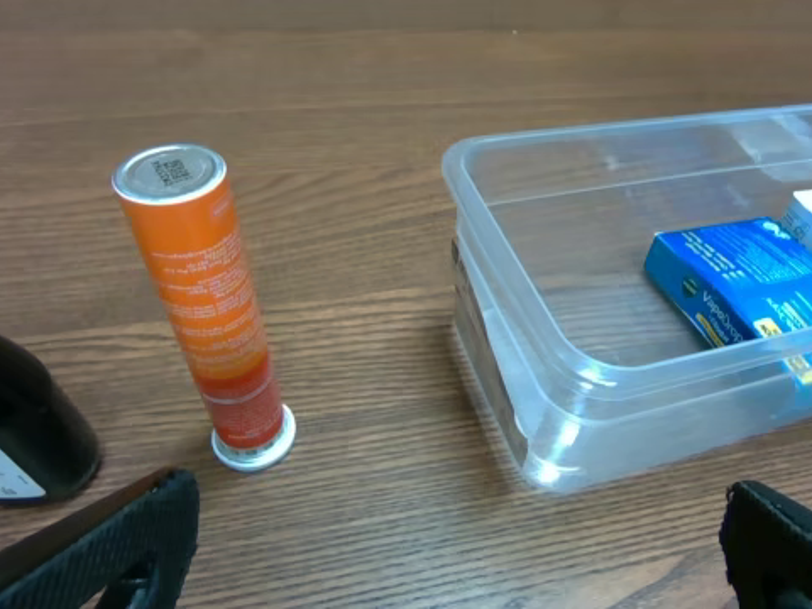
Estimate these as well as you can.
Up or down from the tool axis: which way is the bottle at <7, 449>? Down.
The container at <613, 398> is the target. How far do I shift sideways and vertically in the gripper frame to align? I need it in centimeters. Right: 4.7 centimeters and down: 2.6 centimeters.
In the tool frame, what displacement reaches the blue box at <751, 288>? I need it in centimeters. Right: 15.0 centimeters, down: 4.3 centimeters and forward: 18.6 centimeters.
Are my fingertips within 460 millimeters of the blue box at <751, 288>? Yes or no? Yes.
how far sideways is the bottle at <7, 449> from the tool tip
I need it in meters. Left: 0.149 meters.
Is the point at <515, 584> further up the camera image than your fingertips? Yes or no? No.
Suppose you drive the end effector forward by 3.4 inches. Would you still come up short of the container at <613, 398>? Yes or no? No.
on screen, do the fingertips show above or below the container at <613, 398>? Below.
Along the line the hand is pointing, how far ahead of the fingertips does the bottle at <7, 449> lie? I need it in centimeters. About 7.0 centimeters.
